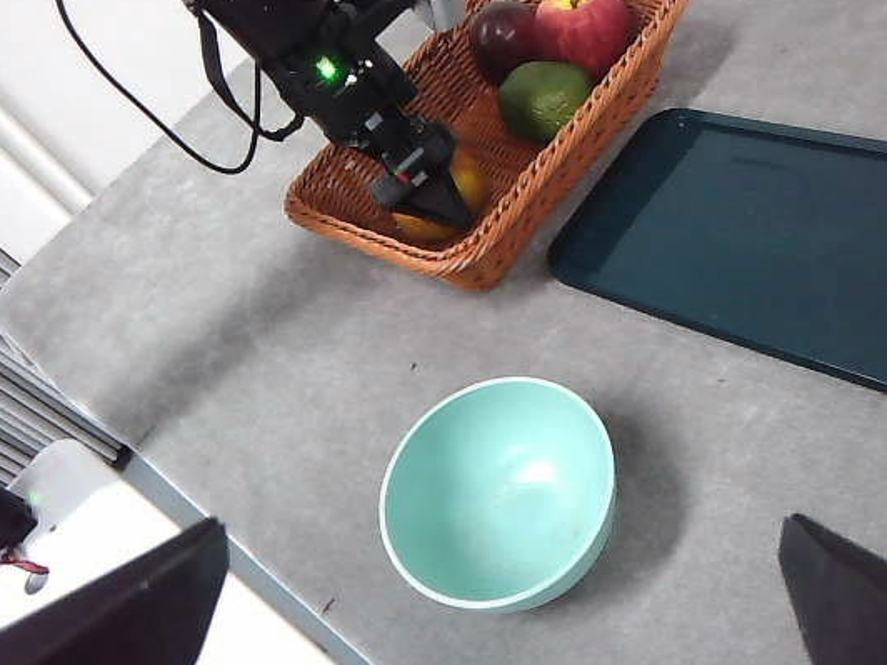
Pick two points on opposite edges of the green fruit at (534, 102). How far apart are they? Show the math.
Physical span ≈ 6.2 cm
Endpoints: (510, 130), (570, 63)
Apparent span = sqrt((570 - 510)^2 + (130 - 63)^2) = 90 px
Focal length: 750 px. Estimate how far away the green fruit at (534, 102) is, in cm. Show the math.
Depth = focal length * physical span / apparent span = 750 * 6.2 / 90 = 51.7 cm
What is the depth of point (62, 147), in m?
1.317
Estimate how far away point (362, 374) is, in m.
0.510
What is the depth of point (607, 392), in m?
0.437
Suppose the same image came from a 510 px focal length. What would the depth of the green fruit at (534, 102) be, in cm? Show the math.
Depth = focal length * physical span / apparent span = 510 * 6.2 / 90 = 35.1 cm
